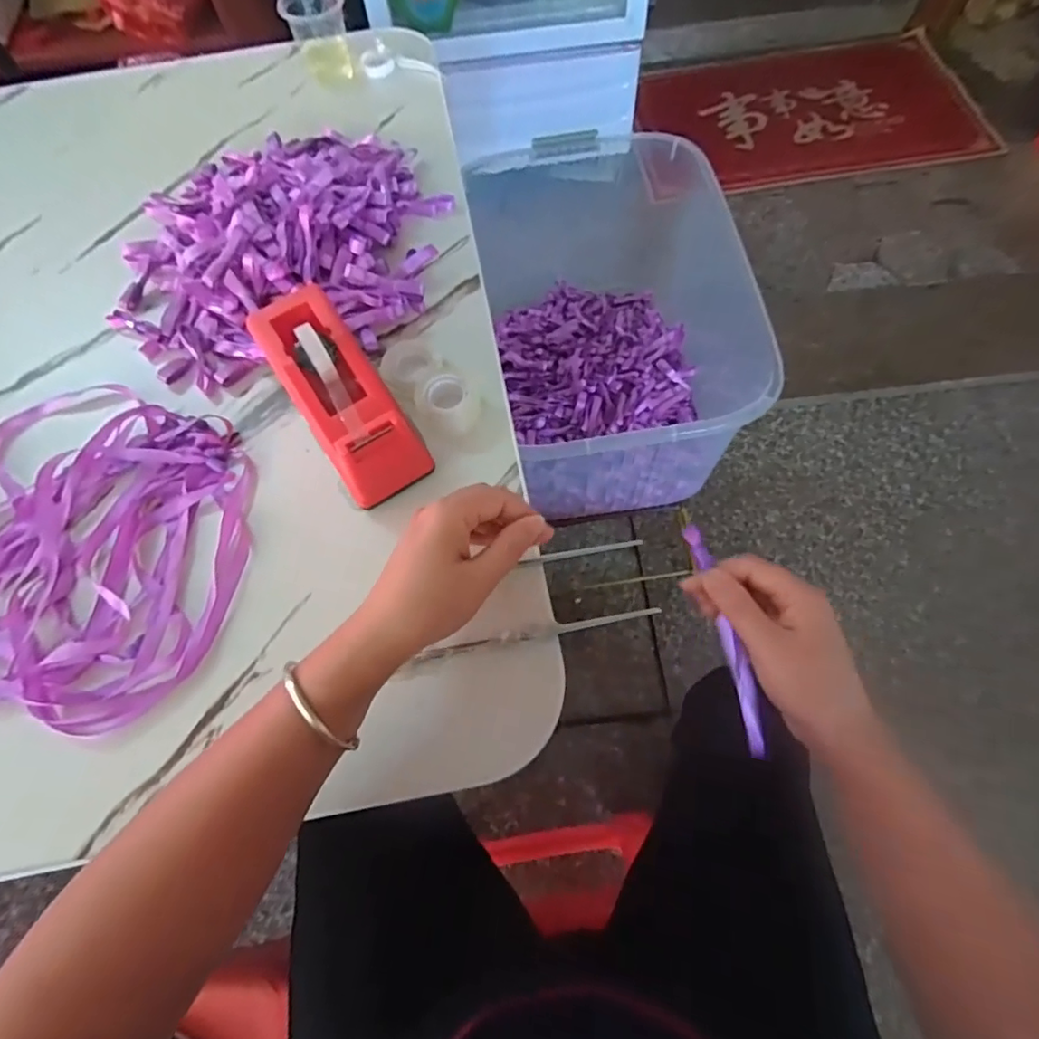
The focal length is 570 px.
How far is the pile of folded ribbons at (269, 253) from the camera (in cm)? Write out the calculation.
Endpoints: (119, 301), (454, 207)
Real span ≈ 30.2 cm
Span in pixels = sqrt((454 - 119)^2 + (301 - 207)^2) = 348 px
Depth = focal length * real span / span in pixels = 570 * 30.2 / 348 = 49.5 cm
